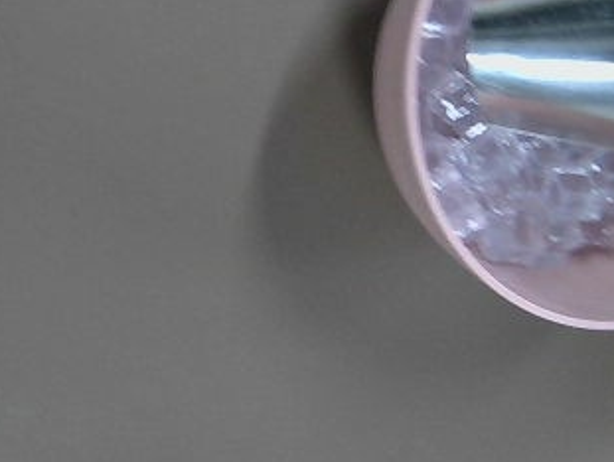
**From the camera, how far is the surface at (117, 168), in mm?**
approx. 399 mm

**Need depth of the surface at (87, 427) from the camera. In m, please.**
approx. 0.408 m

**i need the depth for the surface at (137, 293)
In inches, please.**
approx. 16.1 in

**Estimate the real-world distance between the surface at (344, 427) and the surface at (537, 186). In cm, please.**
approx. 15.0 cm

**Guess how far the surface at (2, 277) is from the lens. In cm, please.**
approx. 38.6 cm

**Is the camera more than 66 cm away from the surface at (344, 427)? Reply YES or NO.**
NO

